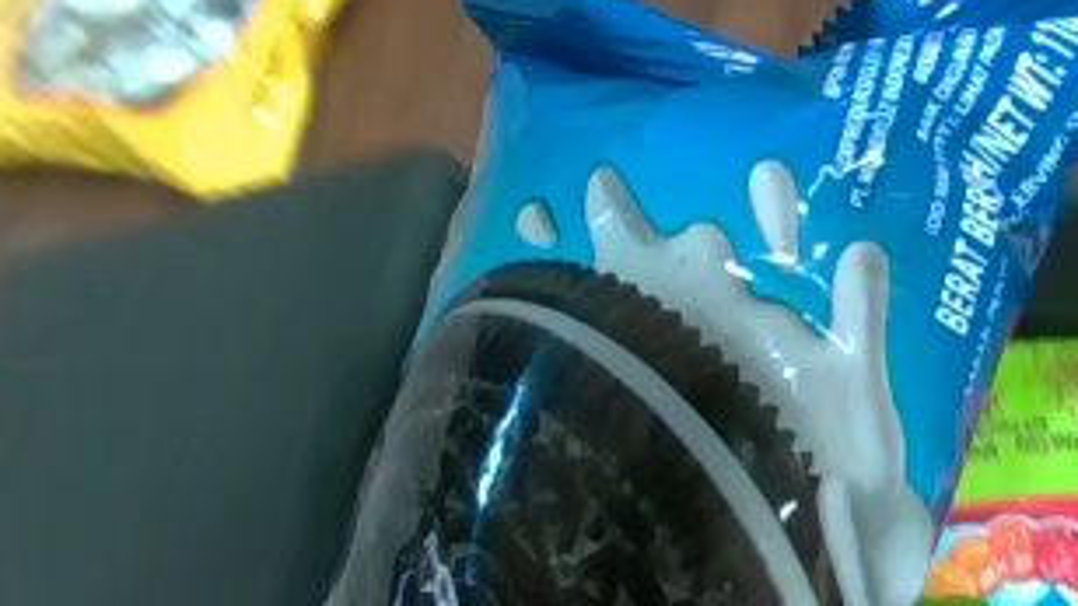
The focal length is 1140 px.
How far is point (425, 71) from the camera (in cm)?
27.9
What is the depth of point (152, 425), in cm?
19.0
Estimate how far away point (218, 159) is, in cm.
27.2
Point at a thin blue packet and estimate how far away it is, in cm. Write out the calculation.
Location: (754, 222)
Edge pixels: (408, 377), (942, 508)
Size in the image = sqrt((942 - 408)^2 + (508 - 377)^2) = 550 px
True size: about 3.8 cm
Distance from the camera = focal length * true size / size in the image = 1140 * 3.8 / 550 = 7.9 cm
